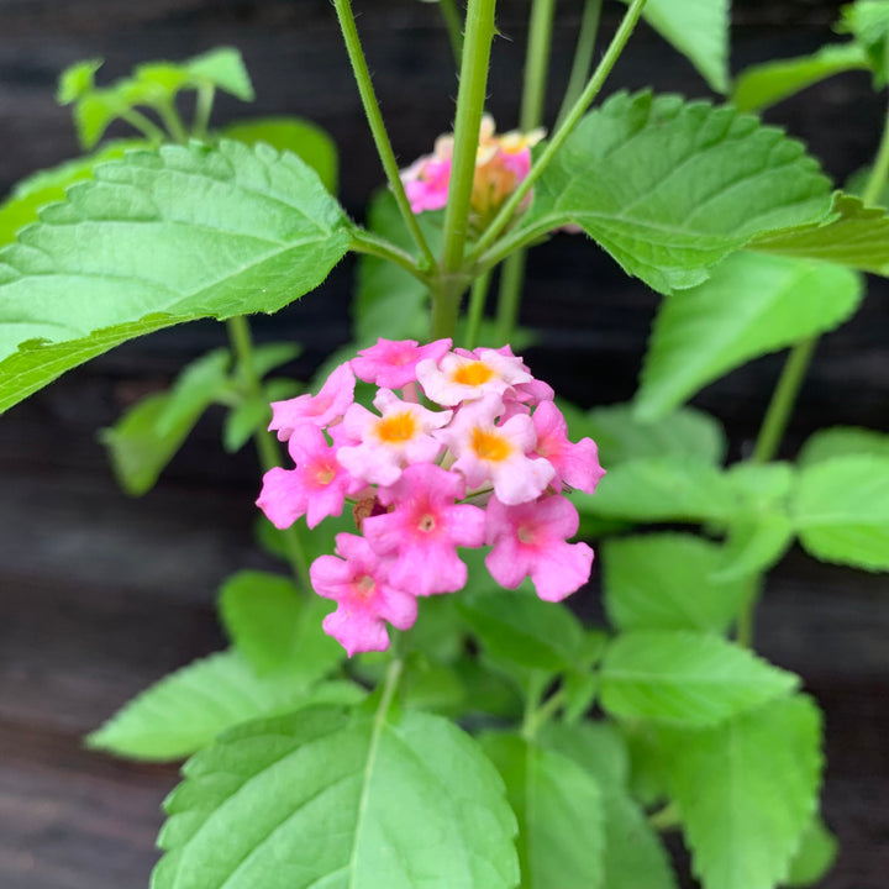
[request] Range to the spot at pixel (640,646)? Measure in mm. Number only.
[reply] 155
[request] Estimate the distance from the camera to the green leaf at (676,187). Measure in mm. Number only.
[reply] 128
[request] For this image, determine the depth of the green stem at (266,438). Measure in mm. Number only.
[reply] 187
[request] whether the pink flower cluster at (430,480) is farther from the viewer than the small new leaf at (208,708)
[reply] No
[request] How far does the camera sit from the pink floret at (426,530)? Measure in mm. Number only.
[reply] 107
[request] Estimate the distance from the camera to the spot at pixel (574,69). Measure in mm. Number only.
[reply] 198
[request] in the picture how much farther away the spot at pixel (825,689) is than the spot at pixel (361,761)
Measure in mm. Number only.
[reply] 91
